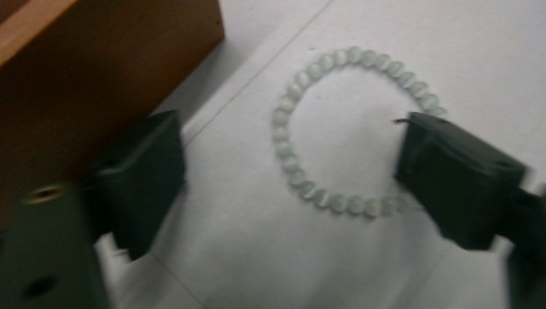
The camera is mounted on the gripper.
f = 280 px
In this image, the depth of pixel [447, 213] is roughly 2.8 inches.
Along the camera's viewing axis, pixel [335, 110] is 4.1 inches out.
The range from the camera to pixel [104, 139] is 3.5 inches.
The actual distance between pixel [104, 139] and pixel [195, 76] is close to 1.5 inches.
